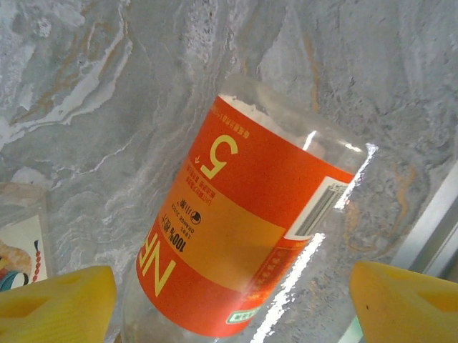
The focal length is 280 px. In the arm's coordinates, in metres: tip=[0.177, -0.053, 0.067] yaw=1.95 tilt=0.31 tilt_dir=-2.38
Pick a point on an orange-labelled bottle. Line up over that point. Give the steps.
Orange-labelled bottle: at (242, 229)
Spot straight below the gripper: (233, 277)
Error right in the picture ~ 0.004 m
Error up in the picture ~ 0.019 m
Picture right, in the arm's axes = (cos(yaw), sin(yaw)) = (cos(1.95), sin(1.95)) = (-0.370, 0.929)
Picture up, in the arm's axes = (-sin(yaw), cos(yaw)) = (-0.929, -0.370)
Move = error right * picture right + error up * picture up = 0.004 * (-0.370, 0.929) + 0.019 * (-0.929, -0.370) = (-0.019, -0.003) m
New position = tip + move = (0.177, -0.053) + (-0.019, -0.003) = (0.158, -0.056) m
Distance to move = sqrt((-0.019)**2 + (-0.003)**2) = 0.019 m
Lined up before the move (within 0.02 m)? 0.019 < 0.02, so yes
